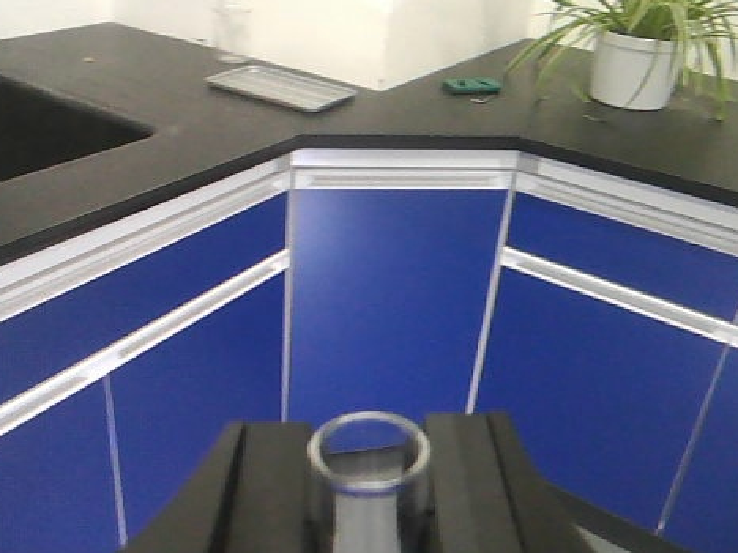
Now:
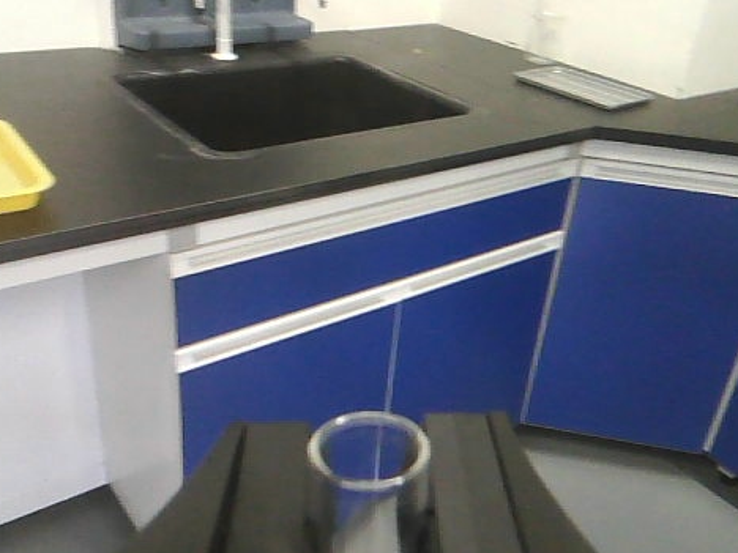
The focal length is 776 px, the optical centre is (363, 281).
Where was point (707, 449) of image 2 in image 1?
hidden
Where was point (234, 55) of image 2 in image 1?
out of view
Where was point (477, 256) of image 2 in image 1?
[195, 298]
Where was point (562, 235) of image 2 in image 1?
[288, 253]
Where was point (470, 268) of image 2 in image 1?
[189, 314]
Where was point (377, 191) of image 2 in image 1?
[45, 255]
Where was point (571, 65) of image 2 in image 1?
[267, 61]
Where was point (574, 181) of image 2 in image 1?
[290, 195]
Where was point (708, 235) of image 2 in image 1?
[433, 231]
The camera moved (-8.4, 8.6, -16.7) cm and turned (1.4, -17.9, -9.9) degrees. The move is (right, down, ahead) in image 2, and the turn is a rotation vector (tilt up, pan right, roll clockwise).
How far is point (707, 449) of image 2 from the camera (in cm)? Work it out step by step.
Same point in image 1: hidden, so can't triangulate
Depth by eye ≈ 166.7 cm
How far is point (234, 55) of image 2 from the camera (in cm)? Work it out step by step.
Same point in image 1: out of view, so can't triangulate
Depth by eye ≈ 152.8 cm
